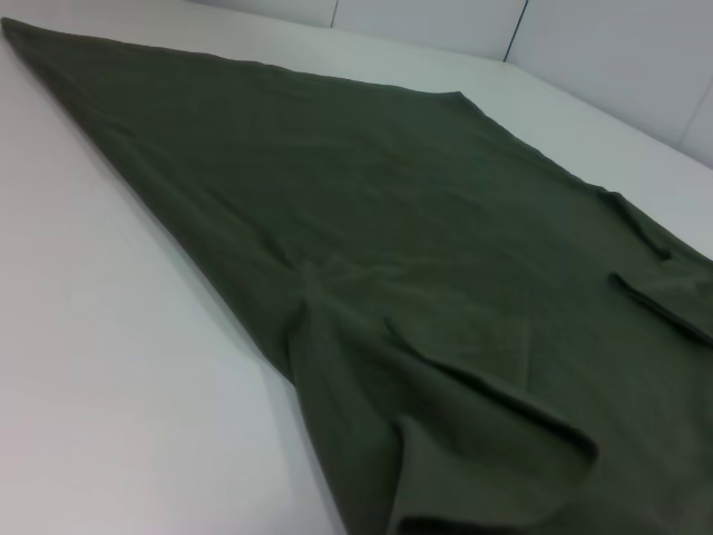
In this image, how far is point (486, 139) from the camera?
737 mm

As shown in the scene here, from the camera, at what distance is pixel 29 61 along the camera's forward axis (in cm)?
54.6

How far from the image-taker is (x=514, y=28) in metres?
1.247

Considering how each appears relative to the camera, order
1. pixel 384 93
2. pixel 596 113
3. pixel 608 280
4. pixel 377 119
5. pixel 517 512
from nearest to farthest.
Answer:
1. pixel 517 512
2. pixel 608 280
3. pixel 377 119
4. pixel 384 93
5. pixel 596 113

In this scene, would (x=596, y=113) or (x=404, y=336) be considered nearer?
(x=404, y=336)

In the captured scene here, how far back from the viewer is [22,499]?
206 mm

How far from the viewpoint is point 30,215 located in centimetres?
34.8

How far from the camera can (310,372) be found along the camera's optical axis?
292 millimetres

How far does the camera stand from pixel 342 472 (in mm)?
250

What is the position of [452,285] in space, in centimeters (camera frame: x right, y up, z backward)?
(6.3, -0.8, -41.0)

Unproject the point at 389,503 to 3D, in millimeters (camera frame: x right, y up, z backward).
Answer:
(14, -82, -242)

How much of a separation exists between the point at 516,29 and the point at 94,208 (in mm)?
1065

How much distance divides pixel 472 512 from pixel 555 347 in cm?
15.6

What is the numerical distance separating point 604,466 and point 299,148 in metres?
0.346

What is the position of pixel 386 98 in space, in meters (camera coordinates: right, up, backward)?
(0.042, 0.197, -0.772)

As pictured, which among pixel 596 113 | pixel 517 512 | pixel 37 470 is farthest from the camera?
pixel 596 113

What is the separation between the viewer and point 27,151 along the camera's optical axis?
0.411 m

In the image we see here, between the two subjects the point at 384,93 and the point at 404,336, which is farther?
the point at 384,93

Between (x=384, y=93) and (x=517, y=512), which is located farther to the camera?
(x=384, y=93)

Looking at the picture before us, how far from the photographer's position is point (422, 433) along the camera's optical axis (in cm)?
27.5

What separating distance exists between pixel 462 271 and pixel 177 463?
9.69 inches

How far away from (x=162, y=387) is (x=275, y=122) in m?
0.368

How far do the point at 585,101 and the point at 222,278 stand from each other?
0.968 m
